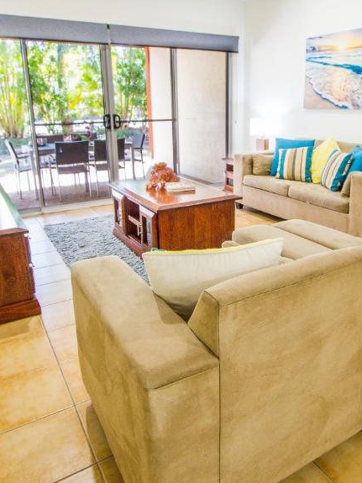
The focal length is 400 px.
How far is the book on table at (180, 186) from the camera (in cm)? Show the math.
Edges: (165, 187), (195, 187)
Actual size ≈ 26.0 cm
Size in the image = 195 − 165 = 30 px
Distance = focal length × actual size ÷ size in the image = 400 × 26.0 ÷ 30 = 346.7 cm
